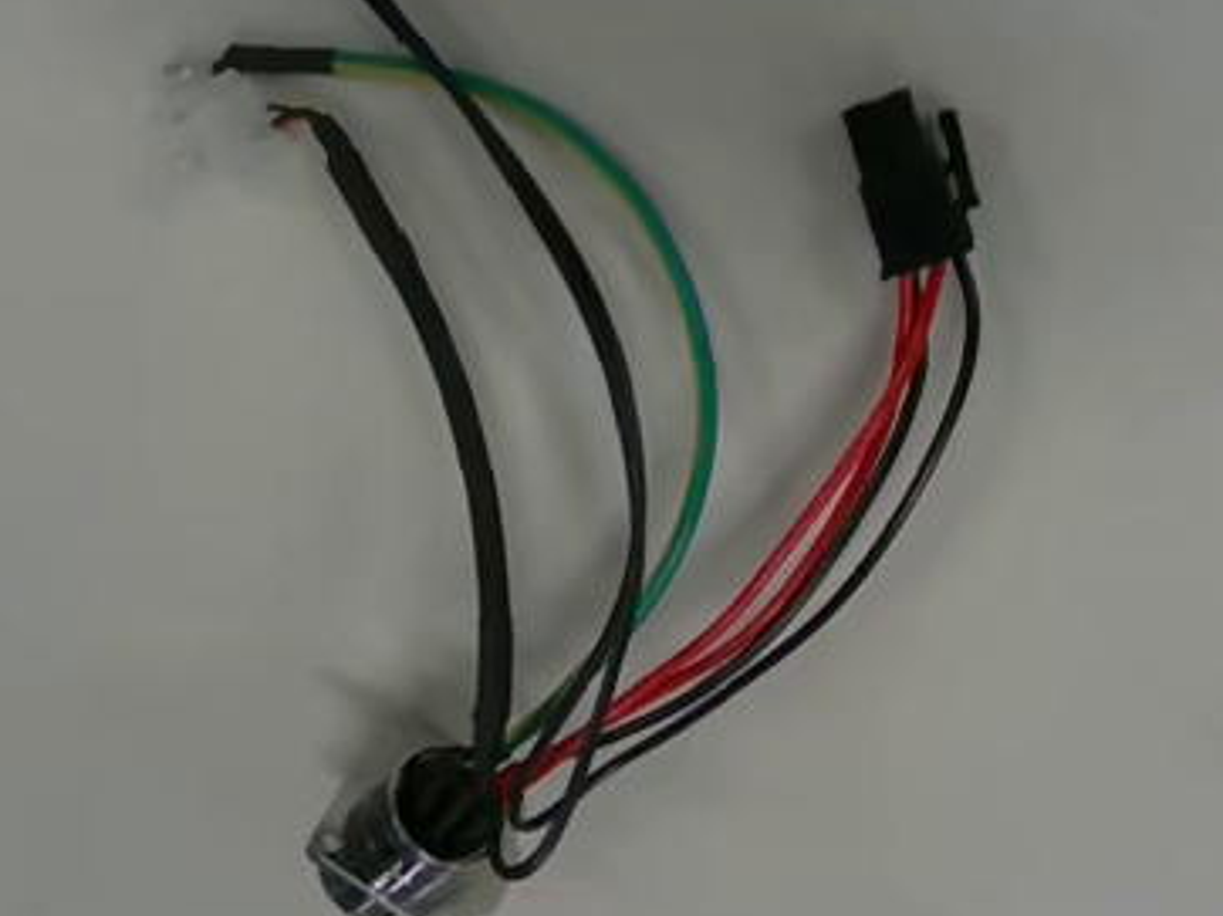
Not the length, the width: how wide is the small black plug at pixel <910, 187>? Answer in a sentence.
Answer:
My estimate is 1.6 cm.
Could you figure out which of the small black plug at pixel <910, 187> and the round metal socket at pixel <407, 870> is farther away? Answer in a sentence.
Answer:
It would be the round metal socket.
